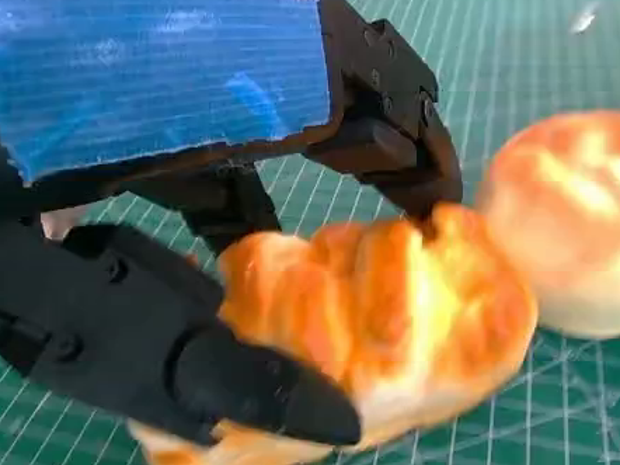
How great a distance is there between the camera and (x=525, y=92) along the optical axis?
0.850 feet

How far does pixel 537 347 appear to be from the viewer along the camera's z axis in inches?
6.40

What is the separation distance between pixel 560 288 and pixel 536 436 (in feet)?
0.130

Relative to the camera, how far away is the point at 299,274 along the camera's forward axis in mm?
133

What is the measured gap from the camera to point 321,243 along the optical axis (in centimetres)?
14.2

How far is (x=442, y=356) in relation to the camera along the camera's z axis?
0.415 feet

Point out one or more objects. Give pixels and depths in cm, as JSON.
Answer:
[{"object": "round bun", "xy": [609, 219], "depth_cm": 14.0}, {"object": "soft roll", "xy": [356, 332], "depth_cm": 12.7}]

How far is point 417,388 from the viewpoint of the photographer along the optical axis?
125 millimetres

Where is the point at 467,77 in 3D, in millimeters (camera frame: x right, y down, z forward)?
(80, -78, 275)

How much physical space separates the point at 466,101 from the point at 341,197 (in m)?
0.086

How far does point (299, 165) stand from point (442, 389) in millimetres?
138

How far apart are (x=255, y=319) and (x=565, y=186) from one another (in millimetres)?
90

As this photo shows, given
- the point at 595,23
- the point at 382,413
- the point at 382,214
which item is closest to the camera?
the point at 382,413

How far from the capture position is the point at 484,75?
0.275m

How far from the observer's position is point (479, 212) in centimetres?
15.9

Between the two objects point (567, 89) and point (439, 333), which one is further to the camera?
point (567, 89)

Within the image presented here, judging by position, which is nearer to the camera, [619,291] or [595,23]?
[619,291]

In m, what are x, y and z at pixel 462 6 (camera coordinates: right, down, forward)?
(0.094, -0.139, 0.335)
